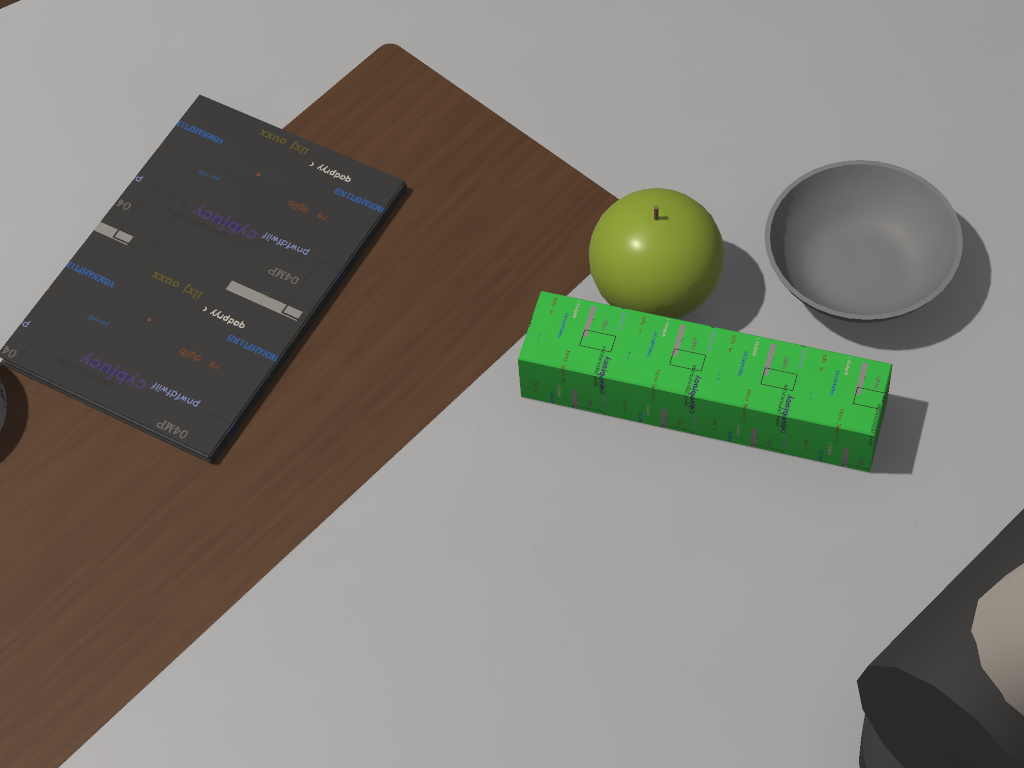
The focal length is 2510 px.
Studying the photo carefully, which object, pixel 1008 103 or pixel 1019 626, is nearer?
pixel 1019 626

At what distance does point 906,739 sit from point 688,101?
480 mm

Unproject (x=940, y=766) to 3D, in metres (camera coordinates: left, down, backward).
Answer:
(-0.198, 0.177, -1.161)

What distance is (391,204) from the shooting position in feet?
4.80

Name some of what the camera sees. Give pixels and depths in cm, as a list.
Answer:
- book (203, 277): 144.0 cm
- box (705, 380): 134.9 cm

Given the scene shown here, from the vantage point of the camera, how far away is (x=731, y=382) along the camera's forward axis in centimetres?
134.8

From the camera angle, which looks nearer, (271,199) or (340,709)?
(340,709)

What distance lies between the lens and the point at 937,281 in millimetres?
1400

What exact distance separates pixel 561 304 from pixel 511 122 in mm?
168

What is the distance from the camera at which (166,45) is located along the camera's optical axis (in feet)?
5.08

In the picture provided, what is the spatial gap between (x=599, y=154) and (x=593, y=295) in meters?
0.10

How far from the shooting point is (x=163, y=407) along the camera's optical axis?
1.39 meters

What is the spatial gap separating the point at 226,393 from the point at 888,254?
1.259 ft

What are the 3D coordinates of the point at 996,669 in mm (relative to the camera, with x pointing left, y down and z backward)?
(-212, 125, -1099)

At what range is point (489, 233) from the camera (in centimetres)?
145.8

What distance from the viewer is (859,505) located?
1348 mm

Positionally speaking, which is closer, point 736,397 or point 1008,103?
point 736,397

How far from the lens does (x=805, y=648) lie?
4.278ft
